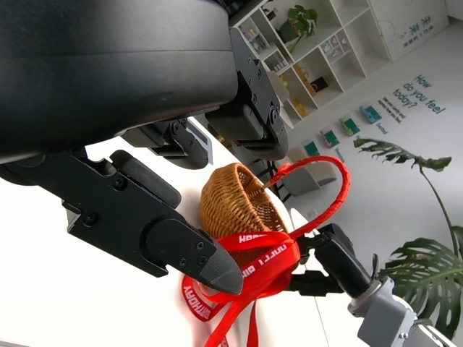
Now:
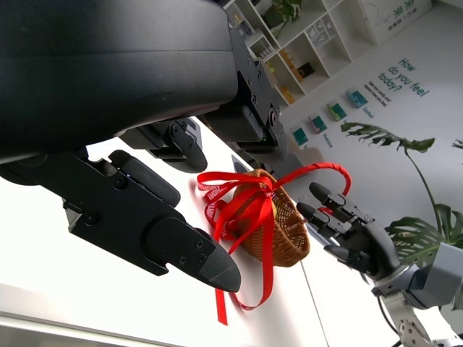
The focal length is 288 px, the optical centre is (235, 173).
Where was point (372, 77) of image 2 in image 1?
[387, 93]
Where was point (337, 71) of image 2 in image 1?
[351, 86]
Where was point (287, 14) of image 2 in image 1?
[302, 29]
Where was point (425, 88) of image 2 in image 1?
[441, 105]
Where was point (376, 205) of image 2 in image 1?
[388, 223]
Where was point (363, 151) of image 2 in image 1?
[376, 168]
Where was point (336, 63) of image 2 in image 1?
[350, 78]
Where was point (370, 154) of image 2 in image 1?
[384, 171]
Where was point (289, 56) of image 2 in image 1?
[303, 70]
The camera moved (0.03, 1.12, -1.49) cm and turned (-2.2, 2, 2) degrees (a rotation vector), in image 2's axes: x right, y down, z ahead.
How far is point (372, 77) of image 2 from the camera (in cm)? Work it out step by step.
Match in image 1: (387, 93)
Lens distortion: small
With the camera's turn undone = (387, 93) rotated by (2.2, -2, -2) degrees = (373, 77)
Disparity in x = 373 − 372 = 1 px, too small to triangulate
Depth by eye ≈ 348.9 cm
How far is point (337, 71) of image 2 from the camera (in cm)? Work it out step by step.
Match in image 1: (351, 86)
Lens distortion: small
With the camera's turn undone = (351, 86) rotated by (2.2, -2, -2) degrees = (338, 71)
Disparity in x = 338 − 337 = 1 px, too small to triangulate
Depth by eye ≈ 388.4 cm
